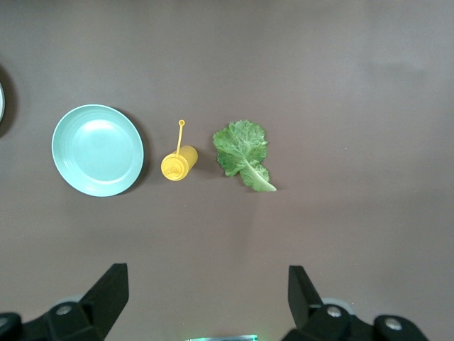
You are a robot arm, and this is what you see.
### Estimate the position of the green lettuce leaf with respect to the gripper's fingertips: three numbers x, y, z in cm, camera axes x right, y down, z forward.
[3.8, -10.4, 42.5]

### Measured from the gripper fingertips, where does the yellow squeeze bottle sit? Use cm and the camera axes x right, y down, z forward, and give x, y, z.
[-7.5, -7.1, 29.8]

